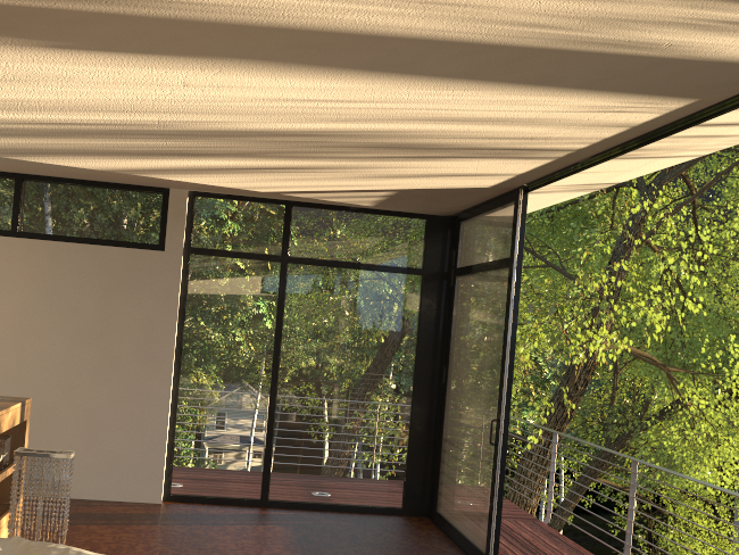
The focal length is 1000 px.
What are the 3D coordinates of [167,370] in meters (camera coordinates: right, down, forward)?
(-1.59, 0.73, 7.86)

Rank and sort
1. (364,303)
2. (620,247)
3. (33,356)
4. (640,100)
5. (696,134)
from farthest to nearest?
(620,247) → (364,303) → (33,356) → (696,134) → (640,100)

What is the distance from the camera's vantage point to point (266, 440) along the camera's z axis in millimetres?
8054

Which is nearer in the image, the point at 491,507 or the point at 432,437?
the point at 491,507

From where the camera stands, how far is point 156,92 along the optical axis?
303cm

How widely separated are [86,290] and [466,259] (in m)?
2.95

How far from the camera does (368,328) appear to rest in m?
8.21

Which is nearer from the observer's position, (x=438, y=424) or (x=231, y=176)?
(x=231, y=176)

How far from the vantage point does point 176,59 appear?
266 cm

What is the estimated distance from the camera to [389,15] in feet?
7.86

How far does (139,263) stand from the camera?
25.8 feet

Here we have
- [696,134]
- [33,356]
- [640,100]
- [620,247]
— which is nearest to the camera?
[640,100]

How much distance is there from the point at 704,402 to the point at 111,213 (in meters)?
7.54

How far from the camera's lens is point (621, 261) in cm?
1083

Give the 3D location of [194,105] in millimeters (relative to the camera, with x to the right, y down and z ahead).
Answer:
(-560, -552, 3248)

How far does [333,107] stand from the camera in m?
3.45

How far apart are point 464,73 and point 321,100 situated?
20.1 inches

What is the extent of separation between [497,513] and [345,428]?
6.58 feet

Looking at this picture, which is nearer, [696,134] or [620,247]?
[696,134]

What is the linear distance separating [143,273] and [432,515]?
304 cm

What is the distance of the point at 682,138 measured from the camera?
4.84 metres

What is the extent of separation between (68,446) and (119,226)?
176cm

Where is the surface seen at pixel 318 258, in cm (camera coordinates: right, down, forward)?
(-41, -15, 817)
